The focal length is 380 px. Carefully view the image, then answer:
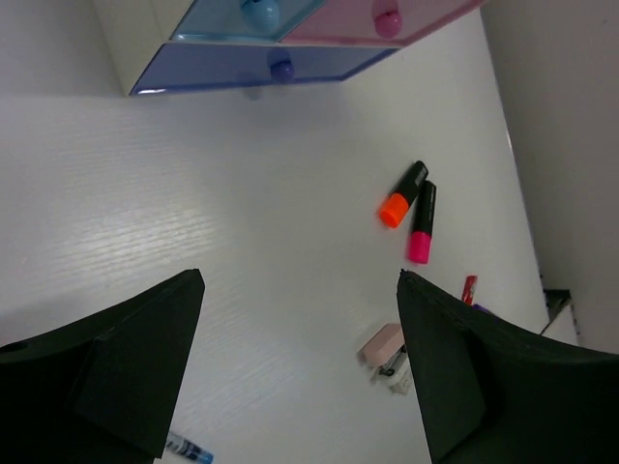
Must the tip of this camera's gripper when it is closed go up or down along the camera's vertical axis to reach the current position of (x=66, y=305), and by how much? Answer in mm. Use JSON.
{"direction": "down", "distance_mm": 26}

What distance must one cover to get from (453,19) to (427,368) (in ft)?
0.98

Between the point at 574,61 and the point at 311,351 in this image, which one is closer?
the point at 311,351

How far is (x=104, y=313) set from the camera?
0.10 m

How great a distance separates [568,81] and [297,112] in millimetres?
579

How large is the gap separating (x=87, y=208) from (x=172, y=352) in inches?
6.41

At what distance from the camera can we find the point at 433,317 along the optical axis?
0.344 feet

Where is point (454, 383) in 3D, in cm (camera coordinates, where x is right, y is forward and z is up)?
(3.4, 9.1, -3.7)

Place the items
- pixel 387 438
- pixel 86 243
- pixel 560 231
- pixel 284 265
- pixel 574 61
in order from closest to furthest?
pixel 86 243 < pixel 284 265 < pixel 387 438 < pixel 574 61 < pixel 560 231

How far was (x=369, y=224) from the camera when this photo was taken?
40.8cm

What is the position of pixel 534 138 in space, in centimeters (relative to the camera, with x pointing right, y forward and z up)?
(43.0, 73.0, 18.2)

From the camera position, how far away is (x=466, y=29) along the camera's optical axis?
24.13 inches

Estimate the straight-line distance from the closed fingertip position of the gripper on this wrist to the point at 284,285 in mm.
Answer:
182

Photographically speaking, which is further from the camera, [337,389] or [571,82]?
[571,82]

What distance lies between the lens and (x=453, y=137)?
0.54m

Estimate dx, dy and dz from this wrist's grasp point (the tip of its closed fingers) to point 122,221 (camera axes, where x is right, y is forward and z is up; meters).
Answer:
(-0.120, 0.101, 0.025)

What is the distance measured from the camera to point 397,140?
457mm

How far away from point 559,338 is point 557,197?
0.880 feet

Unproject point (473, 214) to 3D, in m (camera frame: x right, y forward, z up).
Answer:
(0.236, 0.557, 0.027)

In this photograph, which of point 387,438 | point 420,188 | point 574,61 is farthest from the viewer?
point 574,61

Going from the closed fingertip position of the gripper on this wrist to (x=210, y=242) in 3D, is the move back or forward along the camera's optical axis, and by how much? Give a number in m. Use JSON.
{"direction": "forward", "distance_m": 0.140}

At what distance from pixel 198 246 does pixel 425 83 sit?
1.284ft

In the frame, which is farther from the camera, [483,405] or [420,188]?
[420,188]

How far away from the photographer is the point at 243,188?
0.31 metres

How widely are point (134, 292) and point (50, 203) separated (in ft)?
0.24

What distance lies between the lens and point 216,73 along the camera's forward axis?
0.27 m

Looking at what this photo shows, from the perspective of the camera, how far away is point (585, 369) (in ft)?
0.15
